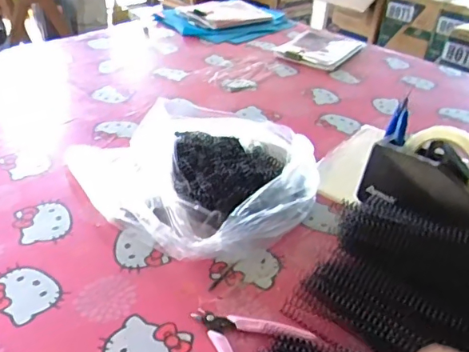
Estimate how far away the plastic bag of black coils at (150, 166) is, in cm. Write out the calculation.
Edge pixels: (66, 152), (310, 212)
True size ≈ 37.4 cm
Apparent size = √((310 − 66)² + (212 − 152)²) = 251 px
Focal length ≈ 490 px
Distance from the camera = focal length × true size / apparent size = 490 × 37.4 / 251 = 73.0 cm
